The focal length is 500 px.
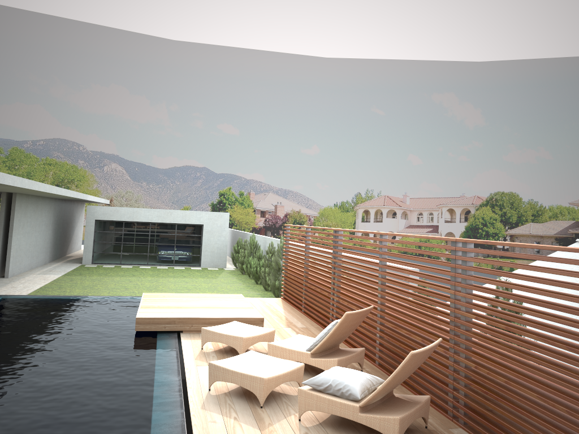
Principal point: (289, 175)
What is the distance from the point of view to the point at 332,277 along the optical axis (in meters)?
8.46

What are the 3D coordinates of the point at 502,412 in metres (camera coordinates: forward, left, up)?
(4.09, -1.74, -1.94)

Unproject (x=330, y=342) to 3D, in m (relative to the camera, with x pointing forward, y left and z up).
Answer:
(5.95, -0.49, -1.99)

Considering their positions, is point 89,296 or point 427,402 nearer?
point 427,402

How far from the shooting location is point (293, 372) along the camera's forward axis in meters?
5.25

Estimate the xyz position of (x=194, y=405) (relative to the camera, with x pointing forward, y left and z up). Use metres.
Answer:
(4.86, 0.92, -2.24)

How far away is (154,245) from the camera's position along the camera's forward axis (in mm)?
24522

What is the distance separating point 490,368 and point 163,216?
71.3 ft

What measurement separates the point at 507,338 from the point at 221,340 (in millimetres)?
3856

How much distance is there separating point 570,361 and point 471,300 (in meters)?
1.32

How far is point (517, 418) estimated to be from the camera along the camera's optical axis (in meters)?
3.94

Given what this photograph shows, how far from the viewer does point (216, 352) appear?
677 centimetres

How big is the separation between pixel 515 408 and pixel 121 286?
14895 mm

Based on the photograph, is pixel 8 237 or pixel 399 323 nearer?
pixel 399 323

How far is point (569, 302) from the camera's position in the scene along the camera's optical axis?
10.7 m

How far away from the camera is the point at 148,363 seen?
6.19 m

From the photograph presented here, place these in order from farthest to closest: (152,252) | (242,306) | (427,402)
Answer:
(152,252), (242,306), (427,402)

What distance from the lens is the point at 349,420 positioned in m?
4.66

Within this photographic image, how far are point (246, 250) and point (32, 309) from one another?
40.4 feet

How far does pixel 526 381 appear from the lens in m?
3.85

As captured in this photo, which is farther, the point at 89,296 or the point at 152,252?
the point at 152,252

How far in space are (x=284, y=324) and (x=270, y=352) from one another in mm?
2631

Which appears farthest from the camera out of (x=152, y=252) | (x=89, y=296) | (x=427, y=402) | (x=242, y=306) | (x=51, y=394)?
(x=152, y=252)
